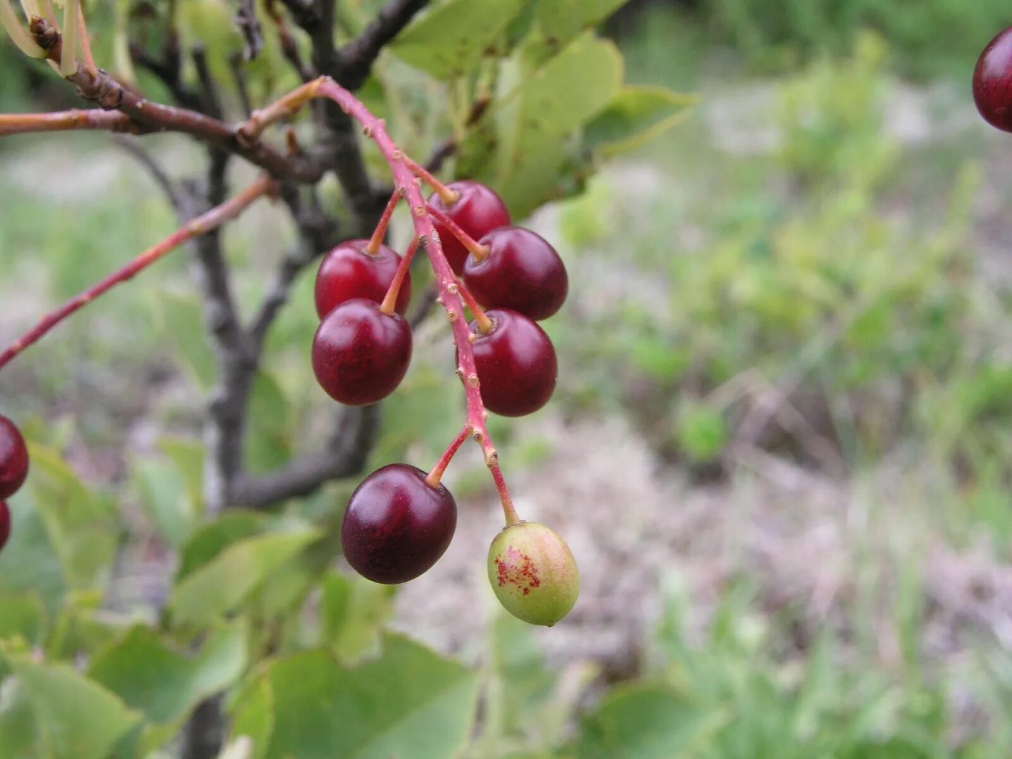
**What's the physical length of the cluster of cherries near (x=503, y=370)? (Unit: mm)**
Looks like 35 mm.

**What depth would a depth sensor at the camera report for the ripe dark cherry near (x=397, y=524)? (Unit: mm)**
Close to 97 mm.

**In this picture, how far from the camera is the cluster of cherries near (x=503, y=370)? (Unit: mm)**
Close to 103 mm.

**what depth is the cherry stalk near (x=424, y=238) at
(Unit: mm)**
Roughly 97 mm from the viewpoint.

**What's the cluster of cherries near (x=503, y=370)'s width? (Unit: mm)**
Roughly 18 mm.

